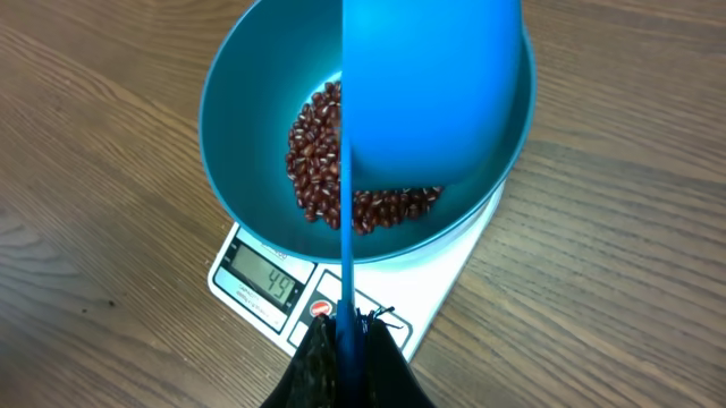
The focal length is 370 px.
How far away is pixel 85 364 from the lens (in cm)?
29.4

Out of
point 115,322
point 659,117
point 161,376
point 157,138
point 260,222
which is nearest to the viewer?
point 260,222

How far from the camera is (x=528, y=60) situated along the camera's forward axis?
157 mm

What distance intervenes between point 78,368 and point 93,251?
0.096 metres

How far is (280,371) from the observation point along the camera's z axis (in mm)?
254

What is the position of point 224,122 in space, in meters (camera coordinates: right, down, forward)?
(-0.077, -0.045, 0.208)

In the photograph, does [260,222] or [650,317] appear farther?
[650,317]

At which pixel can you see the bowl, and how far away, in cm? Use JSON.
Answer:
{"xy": [245, 125], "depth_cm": 22.2}

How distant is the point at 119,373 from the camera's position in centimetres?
28.5

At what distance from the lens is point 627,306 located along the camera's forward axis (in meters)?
0.214

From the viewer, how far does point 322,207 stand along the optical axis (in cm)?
22.6

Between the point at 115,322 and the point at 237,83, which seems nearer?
the point at 237,83

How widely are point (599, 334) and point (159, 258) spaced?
320 millimetres

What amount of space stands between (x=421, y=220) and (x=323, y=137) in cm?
8.5

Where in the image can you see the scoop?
(437, 92)

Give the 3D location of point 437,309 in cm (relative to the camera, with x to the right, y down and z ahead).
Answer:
(4.7, 6.5, 22.3)

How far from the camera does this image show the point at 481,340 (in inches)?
9.00

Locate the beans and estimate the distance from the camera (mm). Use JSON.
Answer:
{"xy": [323, 170], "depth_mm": 230}

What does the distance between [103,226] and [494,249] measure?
327mm

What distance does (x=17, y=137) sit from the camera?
383mm
